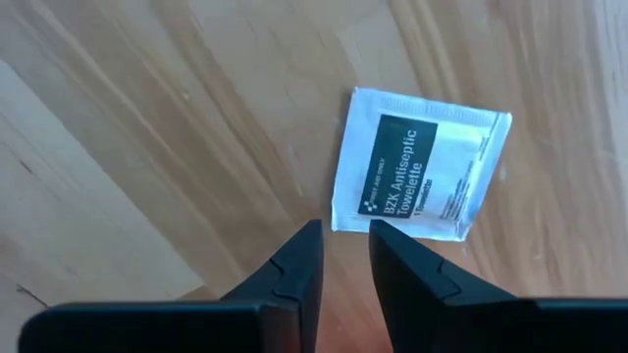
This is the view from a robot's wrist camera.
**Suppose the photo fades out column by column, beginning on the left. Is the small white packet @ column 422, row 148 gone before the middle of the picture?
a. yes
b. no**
b. no

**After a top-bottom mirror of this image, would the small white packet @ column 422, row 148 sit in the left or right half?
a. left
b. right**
b. right

